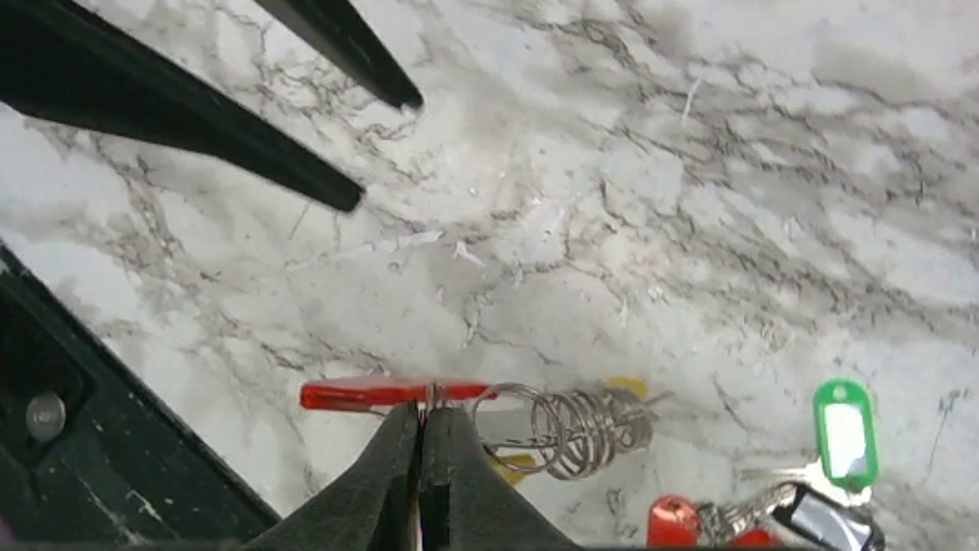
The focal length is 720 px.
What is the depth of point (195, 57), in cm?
43.6
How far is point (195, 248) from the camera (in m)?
0.422
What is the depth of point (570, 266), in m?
0.357
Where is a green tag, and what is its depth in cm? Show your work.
Position in the image: (843, 408)
Edge pixels: (840, 381), (851, 490)
Size in the image = sqrt((851 - 840)**2 + (490 - 381)**2) = 110 px
Physical size ~ 4.7 cm
Depth = focal length * physical size / size in the image = 720 * 4.7 / 110 = 30.8 cm
